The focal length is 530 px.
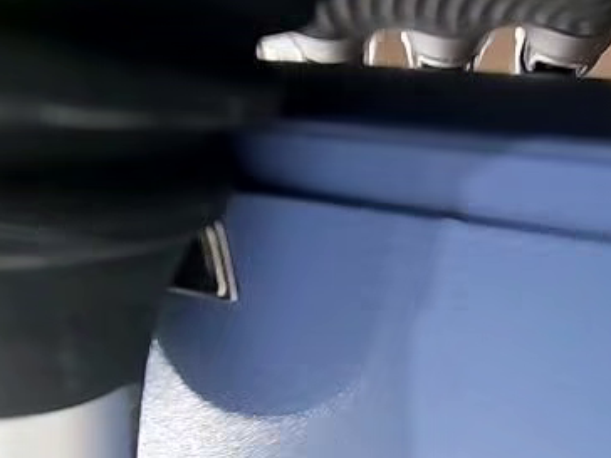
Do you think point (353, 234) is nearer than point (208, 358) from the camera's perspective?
Yes

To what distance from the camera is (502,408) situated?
0.084 meters

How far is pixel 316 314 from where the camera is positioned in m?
0.085

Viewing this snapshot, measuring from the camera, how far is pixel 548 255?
7.2cm

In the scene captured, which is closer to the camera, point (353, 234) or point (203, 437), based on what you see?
point (353, 234)

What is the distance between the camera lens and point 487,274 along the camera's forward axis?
74 millimetres

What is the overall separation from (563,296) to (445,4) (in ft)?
0.144

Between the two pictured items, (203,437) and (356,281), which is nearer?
(356,281)

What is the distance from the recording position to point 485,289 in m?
0.075

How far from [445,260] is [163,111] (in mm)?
41

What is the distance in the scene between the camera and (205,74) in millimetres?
67

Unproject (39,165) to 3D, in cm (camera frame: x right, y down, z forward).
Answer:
(-3.0, -0.7, 6.4)

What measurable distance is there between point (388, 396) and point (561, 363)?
29 millimetres

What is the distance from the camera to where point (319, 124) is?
0.241 ft

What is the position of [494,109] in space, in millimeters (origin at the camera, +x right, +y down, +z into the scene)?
(25, -16, 72)

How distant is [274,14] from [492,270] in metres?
0.044

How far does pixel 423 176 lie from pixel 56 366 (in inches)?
2.18

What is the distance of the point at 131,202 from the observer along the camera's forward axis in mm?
67

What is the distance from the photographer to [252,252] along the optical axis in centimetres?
8.5

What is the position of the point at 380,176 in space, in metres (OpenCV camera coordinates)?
(0.010, -0.007, 0.072)
